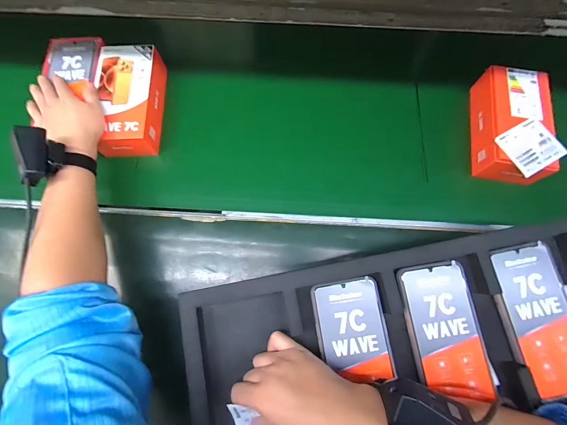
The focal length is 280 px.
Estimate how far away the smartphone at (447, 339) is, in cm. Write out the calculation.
Edge pixels: (425, 265), (466, 398)
True size across the line of sight ≈ 15.8 cm
Size in the image = √((466 - 425)² + (398 - 265)²) = 139 px
Depth = focal length × true size / size in the image = 280 × 15.8 / 139 = 31.8 cm
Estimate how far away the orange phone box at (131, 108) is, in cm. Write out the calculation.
Edge pixels: (131, 44), (131, 156)
True size across the line of sight ≈ 19.2 cm
Size in the image = 156 - 44 = 112 px
Depth = focal length × true size / size in the image = 280 × 19.2 / 112 = 48.0 cm
